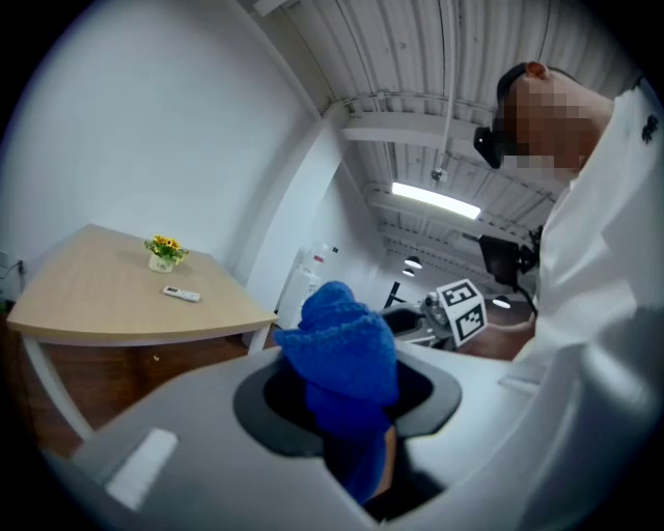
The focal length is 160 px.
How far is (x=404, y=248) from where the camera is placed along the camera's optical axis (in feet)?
17.309

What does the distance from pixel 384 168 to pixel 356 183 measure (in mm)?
556

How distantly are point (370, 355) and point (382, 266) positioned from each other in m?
5.738

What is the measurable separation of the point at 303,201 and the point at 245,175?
0.615 metres

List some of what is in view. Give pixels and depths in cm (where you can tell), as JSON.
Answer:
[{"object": "bunched blue cloth", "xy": [339, 357], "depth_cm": 6.5}, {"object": "small white remote control", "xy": [183, 295]}]

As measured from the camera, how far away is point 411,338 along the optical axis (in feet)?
0.686

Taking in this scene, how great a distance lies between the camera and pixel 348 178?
2.494 meters

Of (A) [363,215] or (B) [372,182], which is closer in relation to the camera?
(B) [372,182]

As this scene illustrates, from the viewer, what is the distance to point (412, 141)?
4.180 ft

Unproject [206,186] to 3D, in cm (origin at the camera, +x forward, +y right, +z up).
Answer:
(91.5, -97.2, 58.7)

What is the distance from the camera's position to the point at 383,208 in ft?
13.296

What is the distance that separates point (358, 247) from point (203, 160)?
139.68 inches

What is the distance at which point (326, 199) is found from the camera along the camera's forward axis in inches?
90.57

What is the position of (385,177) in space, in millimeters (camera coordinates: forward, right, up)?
(2660, 933, 1617)

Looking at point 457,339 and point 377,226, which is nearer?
point 457,339

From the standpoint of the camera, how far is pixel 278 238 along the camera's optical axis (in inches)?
56.86

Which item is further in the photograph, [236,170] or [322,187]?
[322,187]

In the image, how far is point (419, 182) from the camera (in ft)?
7.601
